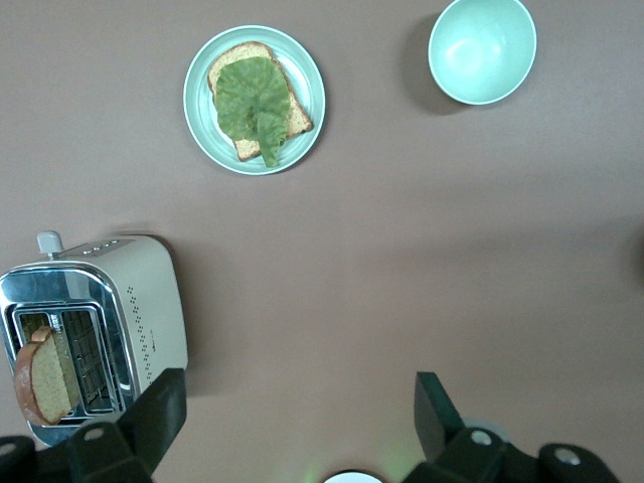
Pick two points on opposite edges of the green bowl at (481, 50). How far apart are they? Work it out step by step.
Physical size ≈ 13.4 cm
Edge pixels: (428, 52), (535, 52)
Apparent size = 535 - 428 = 107 px
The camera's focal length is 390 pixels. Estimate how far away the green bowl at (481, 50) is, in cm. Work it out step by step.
Distance from the camera = focal length × physical size / apparent size = 390 × 13.4 / 107 = 48.8 cm
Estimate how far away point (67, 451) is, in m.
0.099
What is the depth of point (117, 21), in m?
0.544
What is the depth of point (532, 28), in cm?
48.0
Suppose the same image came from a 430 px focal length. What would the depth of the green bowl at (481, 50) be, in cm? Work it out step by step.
Distance from the camera = focal length × physical size / apparent size = 430 × 13.4 / 107 = 53.9 cm
